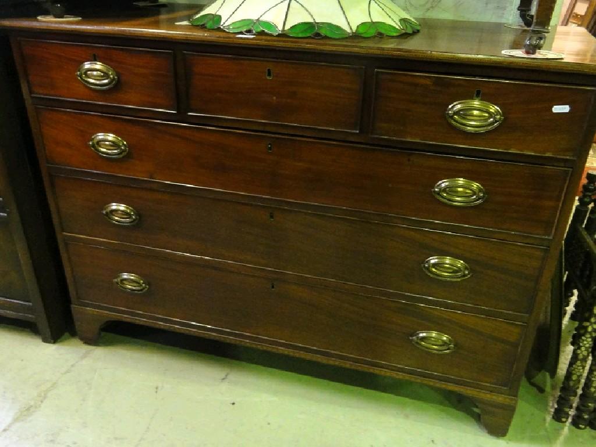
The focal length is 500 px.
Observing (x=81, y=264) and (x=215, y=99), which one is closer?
(x=215, y=99)

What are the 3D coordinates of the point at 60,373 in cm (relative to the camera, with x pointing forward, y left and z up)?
(150, 71, -45)

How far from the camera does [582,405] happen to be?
1.33 m

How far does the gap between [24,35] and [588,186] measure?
1563 millimetres

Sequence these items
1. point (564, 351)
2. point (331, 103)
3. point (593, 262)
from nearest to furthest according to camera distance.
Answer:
point (331, 103) < point (593, 262) < point (564, 351)

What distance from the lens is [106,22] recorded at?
1.18 m

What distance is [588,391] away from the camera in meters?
1.31

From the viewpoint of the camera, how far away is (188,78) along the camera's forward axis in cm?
113

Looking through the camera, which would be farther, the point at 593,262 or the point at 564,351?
the point at 564,351

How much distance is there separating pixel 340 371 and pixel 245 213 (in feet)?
2.04

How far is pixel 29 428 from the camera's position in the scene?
4.34 ft

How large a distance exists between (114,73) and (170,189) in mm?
301

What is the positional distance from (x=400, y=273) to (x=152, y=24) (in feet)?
2.75

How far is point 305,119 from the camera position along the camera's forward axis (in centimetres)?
110

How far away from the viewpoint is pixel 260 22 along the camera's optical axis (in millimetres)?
1097

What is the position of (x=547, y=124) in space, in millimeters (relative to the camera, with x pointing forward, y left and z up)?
(970, -482, 192)

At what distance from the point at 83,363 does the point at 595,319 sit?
1436 mm

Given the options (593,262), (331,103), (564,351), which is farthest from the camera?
(564,351)

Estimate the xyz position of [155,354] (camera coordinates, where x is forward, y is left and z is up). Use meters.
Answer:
(1.59, 0.45, -0.41)

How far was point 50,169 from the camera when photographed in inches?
52.9

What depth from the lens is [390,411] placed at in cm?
142

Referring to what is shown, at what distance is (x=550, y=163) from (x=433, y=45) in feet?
1.10

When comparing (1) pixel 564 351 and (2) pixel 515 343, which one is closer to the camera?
(2) pixel 515 343
